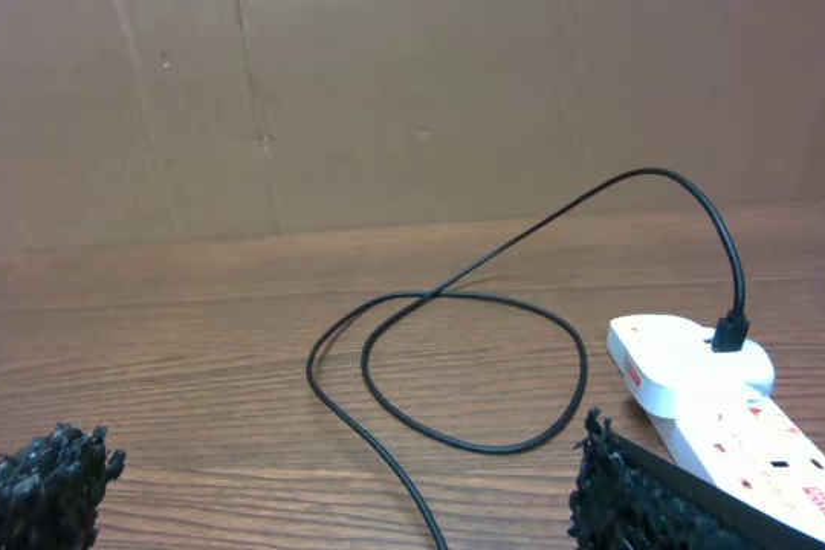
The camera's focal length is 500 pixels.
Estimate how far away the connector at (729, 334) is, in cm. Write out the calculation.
True size ~ 2.1 cm
Opposite edges: (725, 350), (737, 313)
Size in the image = sqrt((737 - 725)**2 + (350 - 313)**2) = 39 px
Depth = focal length * true size / size in the image = 500 * 2.1 / 39 = 26.9 cm
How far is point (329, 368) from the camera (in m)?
0.399
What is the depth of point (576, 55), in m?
0.521
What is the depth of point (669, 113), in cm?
53.5
